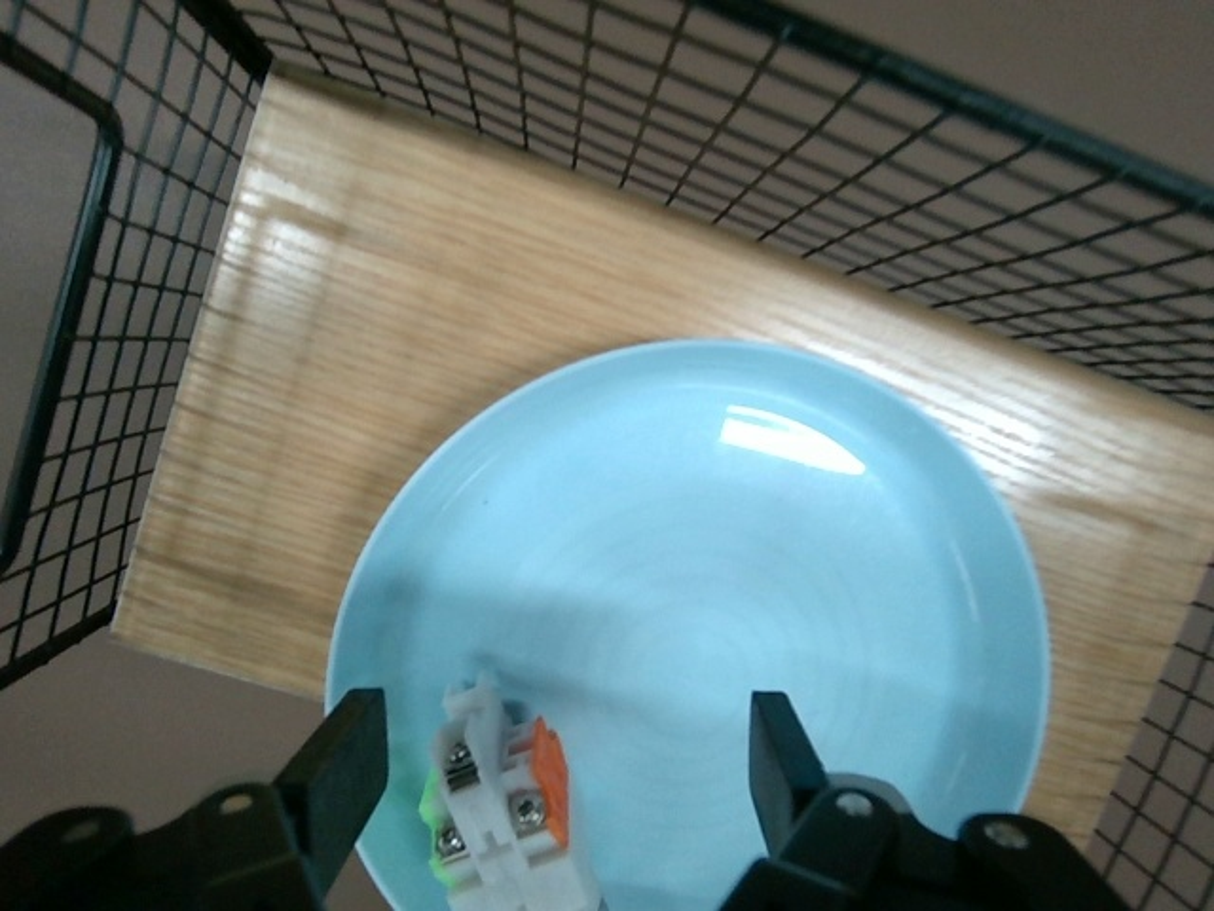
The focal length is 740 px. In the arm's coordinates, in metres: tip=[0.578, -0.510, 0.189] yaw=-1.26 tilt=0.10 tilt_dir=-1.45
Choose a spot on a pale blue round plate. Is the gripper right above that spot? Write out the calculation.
Pale blue round plate: pixel (685, 526)
Spot straight below the gripper: (562, 684)
Offset right in the picture ≈ 0.033 m
Offset up in the picture ≈ 0.042 m
Picture right, in the arm's axes = (cos(yaw), sin(yaw)) = (cos(-1.26), sin(-1.26)) = (0.306, -0.952)
Picture up, in the arm's axes = (-sin(yaw), cos(yaw)) = (0.952, 0.306)
Move = offset right * picture right + offset up * picture up = 0.033 * (0.306, -0.952) + 0.042 * (0.952, 0.306) = (0.050, -0.019) m
Target = tip + move = (0.578, -0.510) + (0.050, -0.019) = (0.628, -0.529) m
Distance to move = sqrt(0.050^2 + (-0.019)^2) = 0.053 m
Lined up (within 0.02 m)? 0.053 >= 0.02, so no
